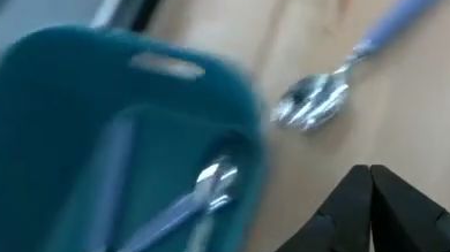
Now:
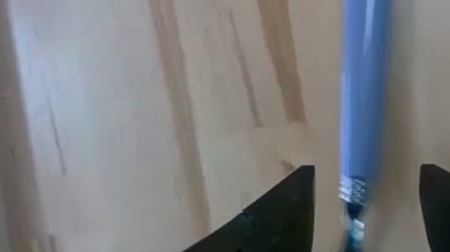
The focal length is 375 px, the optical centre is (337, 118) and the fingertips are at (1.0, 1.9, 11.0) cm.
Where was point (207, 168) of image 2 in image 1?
[286, 14]
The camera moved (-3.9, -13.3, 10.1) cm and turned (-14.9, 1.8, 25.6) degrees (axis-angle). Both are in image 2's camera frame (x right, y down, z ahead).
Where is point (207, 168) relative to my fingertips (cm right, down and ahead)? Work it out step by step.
Match in image 1: (286, 14)
Lens distortion: small
With the camera's turn undone = (286, 14) rotated by (14.9, -1.8, -25.6) degrees = (201, -59)
Shift in y = -59 - 168 = -227 px
Pixels from centre = -59 - 118 = -177 px
Depth = (focal length × move down - pixels from centre × move ahead) / shift = (375 × (-13.3) - (-177) × 10.1) / (-227) = (-4987.5 - (-1787.7)) / (-227) = -3199.8 / (-227) = 14.1 cm
Right of the camera = (x - centre x) × depth / focal length = (207 - 337) × 14.1 / 375 = -4.9 cm
Down from the camera = (y - centre y) × depth / focal length = (168 - 118) × 14.1 / 375 = 1.9 cm
Offset = (right, down, depth) - fingertips = (-4.9, 1.9, 14.1) - (1.0, 1.9, 11.0) = (-5.9, 0.0, 3.1) cm
If I closed now, would that point be between the fingertips? no
